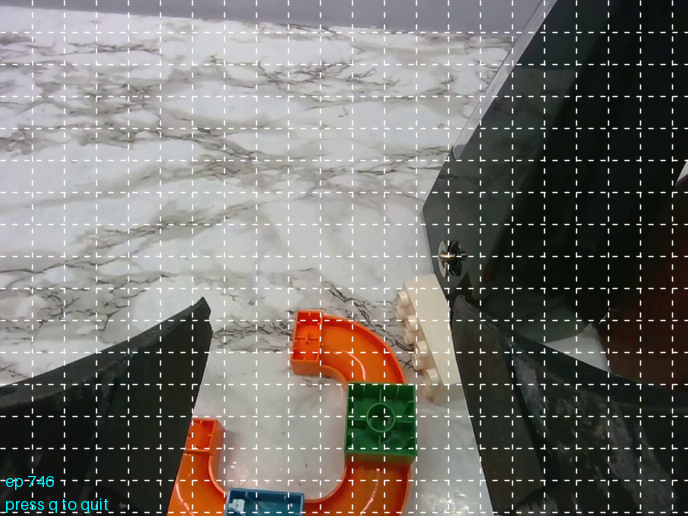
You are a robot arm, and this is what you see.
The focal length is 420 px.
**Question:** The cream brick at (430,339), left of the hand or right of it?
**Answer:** Right!

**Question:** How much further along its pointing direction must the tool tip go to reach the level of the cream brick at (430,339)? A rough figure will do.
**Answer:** Roughly 1 inch ahead of the tips.

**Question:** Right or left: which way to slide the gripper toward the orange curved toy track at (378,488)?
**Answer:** My answer: right.

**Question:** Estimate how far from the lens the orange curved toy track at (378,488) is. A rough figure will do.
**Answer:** Approximately 8 inches.

